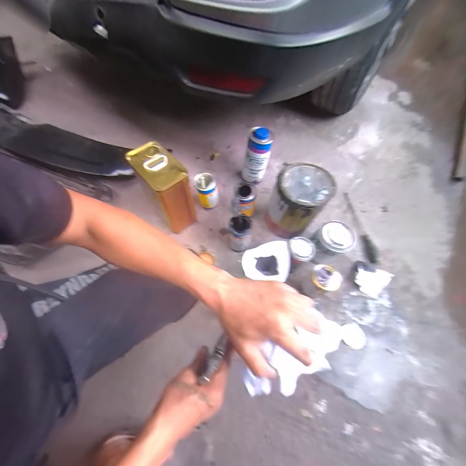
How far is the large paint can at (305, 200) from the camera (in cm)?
68.4
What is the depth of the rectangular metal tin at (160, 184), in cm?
69.0
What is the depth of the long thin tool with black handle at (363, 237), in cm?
79.2
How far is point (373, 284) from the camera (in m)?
0.676
